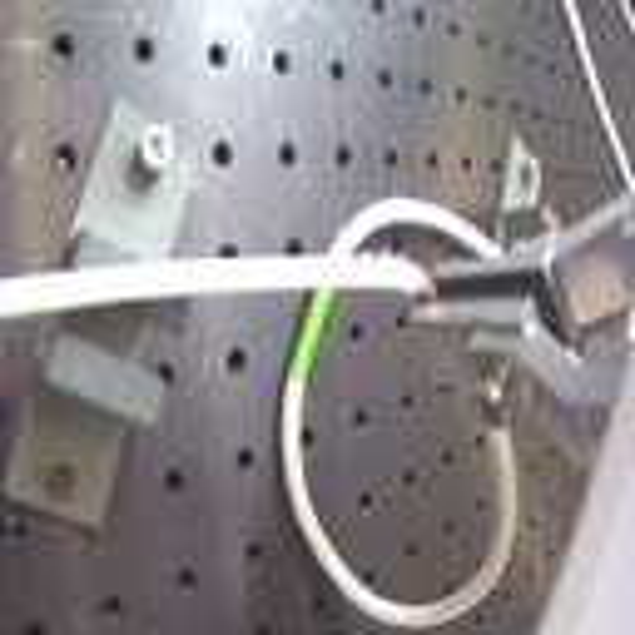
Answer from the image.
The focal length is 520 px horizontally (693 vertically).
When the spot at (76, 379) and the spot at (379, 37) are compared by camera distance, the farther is the spot at (379, 37).
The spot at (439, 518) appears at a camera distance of 0.224 meters.
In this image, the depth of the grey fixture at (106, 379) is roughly 0.110 meters.
